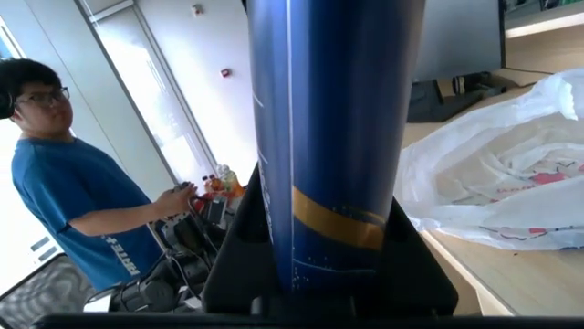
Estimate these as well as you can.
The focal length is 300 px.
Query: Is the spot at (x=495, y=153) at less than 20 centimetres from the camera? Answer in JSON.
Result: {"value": false}
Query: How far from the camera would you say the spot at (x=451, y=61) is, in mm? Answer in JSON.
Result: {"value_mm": 708}
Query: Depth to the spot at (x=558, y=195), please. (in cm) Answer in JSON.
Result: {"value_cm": 25.0}
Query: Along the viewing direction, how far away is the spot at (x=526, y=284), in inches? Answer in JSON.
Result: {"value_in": 9.6}
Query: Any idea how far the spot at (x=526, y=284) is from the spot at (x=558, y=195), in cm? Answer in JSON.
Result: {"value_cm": 8.0}
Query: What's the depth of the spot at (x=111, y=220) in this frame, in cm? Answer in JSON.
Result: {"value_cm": 97.2}
